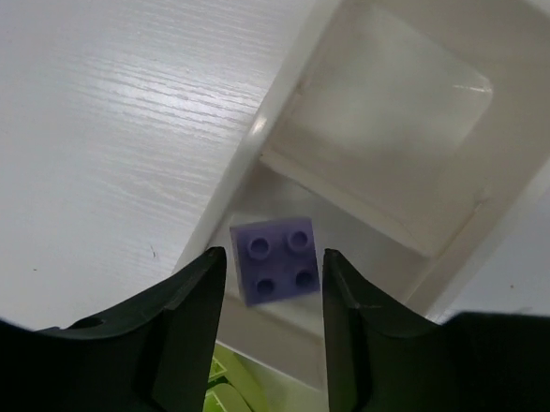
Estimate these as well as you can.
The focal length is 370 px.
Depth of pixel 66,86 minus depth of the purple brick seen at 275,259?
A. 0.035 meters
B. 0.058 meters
A. 0.035 meters
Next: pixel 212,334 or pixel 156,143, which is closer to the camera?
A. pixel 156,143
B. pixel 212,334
B. pixel 212,334
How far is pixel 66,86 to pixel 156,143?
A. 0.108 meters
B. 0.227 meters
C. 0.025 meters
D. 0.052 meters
D. 0.052 meters
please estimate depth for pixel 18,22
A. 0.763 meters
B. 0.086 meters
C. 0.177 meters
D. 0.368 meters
C. 0.177 meters
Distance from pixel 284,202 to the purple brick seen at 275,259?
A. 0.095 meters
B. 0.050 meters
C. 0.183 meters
B. 0.050 meters
